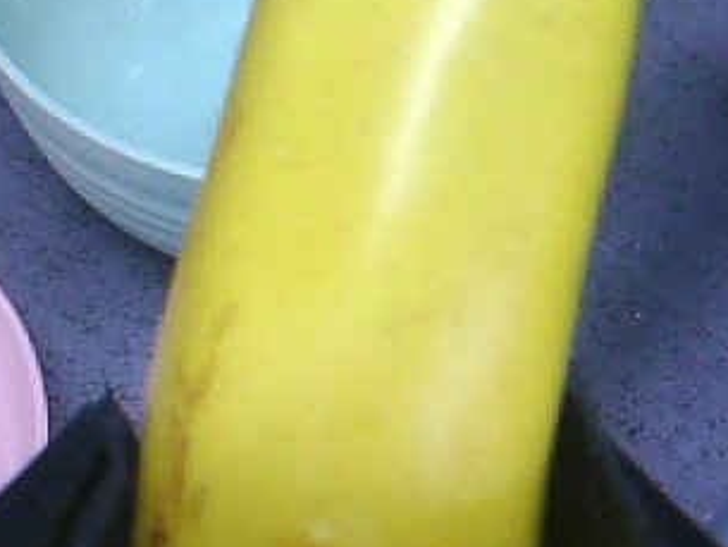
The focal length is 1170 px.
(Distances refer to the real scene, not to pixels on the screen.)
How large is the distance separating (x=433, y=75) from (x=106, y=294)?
0.944 feet

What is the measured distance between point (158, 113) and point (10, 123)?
0.055 m

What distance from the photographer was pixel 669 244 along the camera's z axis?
413 mm

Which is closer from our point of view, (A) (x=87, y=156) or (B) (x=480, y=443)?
(B) (x=480, y=443)

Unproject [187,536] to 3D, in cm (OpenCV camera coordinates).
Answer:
(-1.5, 2.3, 10.2)

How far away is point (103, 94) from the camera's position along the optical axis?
1.308ft

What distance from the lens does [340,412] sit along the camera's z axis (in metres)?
0.100

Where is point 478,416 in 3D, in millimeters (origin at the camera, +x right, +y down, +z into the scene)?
(10, 12, 102)

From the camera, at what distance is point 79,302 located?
373 millimetres

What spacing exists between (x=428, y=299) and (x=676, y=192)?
34.6cm

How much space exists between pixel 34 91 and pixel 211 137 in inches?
4.67

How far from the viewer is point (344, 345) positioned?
0.332 ft

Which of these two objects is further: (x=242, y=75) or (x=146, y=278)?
(x=146, y=278)

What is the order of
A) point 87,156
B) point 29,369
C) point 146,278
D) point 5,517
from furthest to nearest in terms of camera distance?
1. point 146,278
2. point 29,369
3. point 87,156
4. point 5,517

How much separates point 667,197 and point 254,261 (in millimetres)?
345

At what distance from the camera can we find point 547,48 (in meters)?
0.106

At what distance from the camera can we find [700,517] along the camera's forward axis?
13.85 inches

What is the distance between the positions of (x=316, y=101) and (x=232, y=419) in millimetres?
29

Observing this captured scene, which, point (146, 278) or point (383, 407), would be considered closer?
point (383, 407)

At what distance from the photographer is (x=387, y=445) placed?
0.326 ft

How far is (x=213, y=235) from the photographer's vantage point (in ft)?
0.360

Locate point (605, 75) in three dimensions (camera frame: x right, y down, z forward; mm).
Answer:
(23, -19, 112)

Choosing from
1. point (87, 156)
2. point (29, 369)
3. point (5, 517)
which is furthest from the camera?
point (29, 369)
